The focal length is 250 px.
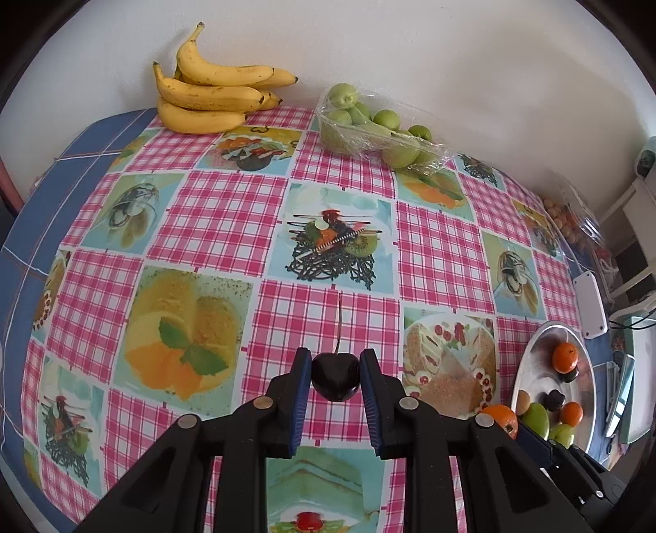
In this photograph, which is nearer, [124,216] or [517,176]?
[124,216]

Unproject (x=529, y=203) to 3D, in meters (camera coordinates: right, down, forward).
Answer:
(0.396, -0.170, 0.368)

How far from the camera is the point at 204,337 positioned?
0.179 metres

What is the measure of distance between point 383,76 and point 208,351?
432 millimetres

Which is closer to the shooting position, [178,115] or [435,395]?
[435,395]

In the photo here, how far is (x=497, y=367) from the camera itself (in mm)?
213

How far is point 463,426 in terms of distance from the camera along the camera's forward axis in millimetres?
65

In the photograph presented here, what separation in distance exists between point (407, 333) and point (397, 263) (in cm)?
7.1

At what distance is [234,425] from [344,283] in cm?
16.8

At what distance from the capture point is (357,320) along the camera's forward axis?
208mm

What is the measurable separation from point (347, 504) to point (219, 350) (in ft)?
0.522

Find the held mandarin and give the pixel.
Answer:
(501, 418)

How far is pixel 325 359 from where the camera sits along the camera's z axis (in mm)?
120

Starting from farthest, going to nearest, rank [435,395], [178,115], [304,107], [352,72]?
[304,107] > [352,72] > [178,115] > [435,395]

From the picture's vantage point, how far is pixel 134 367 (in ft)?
0.505

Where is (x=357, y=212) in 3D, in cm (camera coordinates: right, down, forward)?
(2.6, -8.0, 25.6)

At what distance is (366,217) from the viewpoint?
0.840 ft

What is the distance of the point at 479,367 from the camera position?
210 mm

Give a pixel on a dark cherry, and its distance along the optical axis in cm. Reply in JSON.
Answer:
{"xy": [335, 376], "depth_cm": 11.3}
